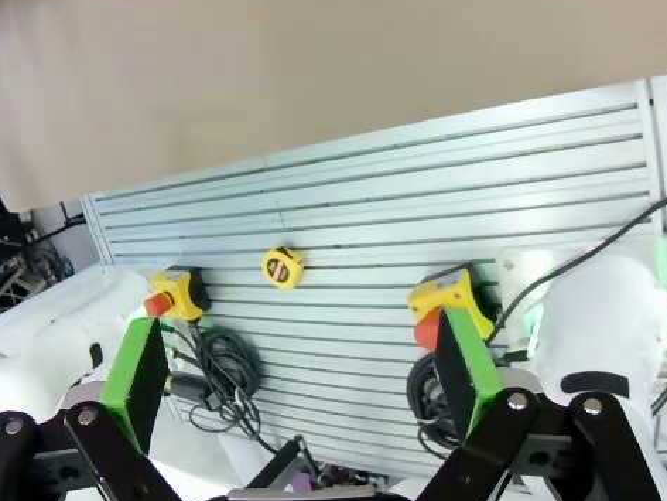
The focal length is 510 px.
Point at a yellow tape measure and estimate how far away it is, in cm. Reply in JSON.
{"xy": [284, 265], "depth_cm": 71.8}
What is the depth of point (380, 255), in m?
0.647
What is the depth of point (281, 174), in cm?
69.5
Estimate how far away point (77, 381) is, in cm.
78.5
